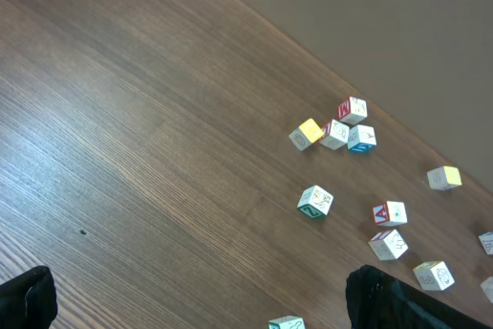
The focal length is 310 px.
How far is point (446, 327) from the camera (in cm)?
6.1
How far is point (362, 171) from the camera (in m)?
0.482
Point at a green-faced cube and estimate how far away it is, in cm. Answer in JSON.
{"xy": [317, 199], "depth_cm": 40.5}
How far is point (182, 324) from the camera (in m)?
0.336
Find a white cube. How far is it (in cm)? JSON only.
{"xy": [432, 273], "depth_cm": 41.7}
